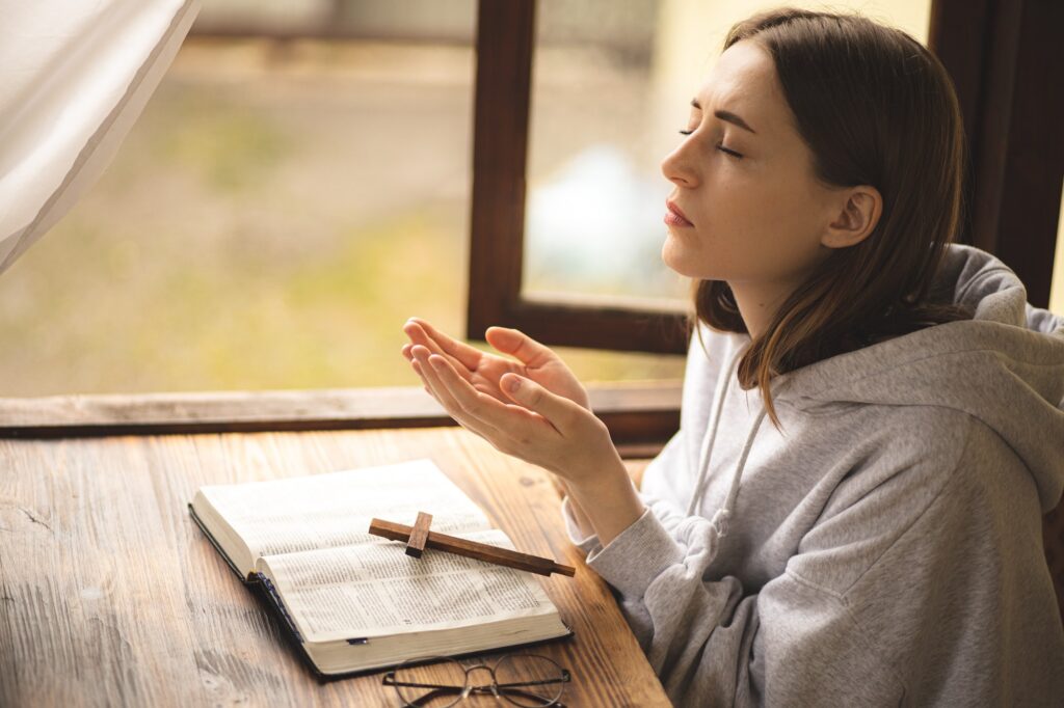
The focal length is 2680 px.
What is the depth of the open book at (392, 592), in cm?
216.0
